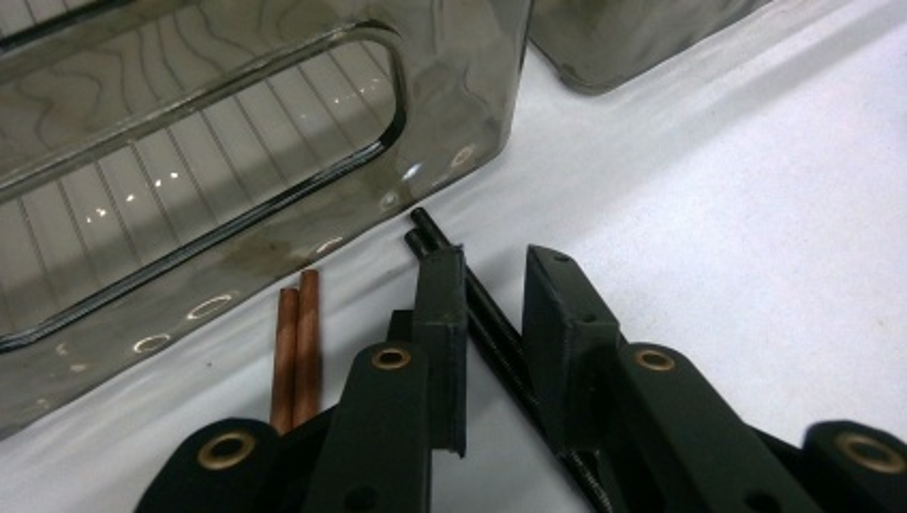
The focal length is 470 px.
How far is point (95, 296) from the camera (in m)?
0.084
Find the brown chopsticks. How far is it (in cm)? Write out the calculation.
Pixel: (296, 343)
Edges: (274, 350), (321, 353)
Size in the image = sqrt((321 - 274)**2 + (353 - 350)**2) = 47 px
Actual size ~ 1.1 cm
Distance = focal length * actual size / size in the image = 470 * 1.1 / 47 = 11.0 cm
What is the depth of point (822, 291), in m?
0.118
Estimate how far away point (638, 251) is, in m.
0.122
